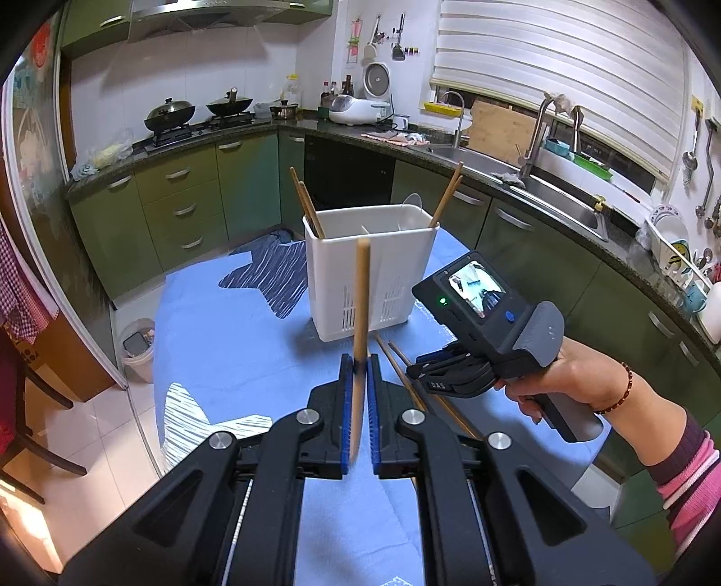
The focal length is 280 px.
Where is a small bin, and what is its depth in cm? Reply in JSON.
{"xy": [401, 239], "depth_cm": 27.9}
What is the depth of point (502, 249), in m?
0.817
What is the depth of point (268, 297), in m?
0.414
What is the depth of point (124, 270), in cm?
115.1
